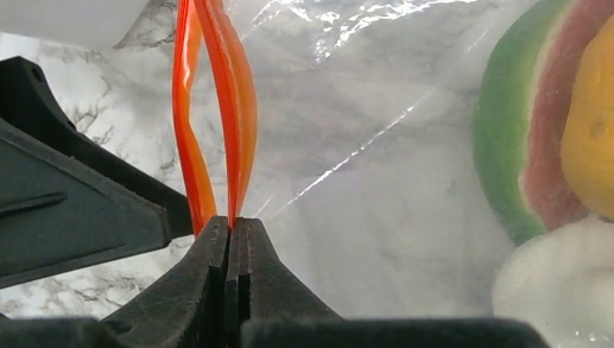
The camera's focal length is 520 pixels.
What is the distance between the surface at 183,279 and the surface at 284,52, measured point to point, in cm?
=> About 28.4 cm.
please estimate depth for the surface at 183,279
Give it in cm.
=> Approximately 9.4 cm.
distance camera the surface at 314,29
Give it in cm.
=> It's 34.9 cm away.
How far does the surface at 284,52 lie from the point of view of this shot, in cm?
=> I'd say 35.9 cm.
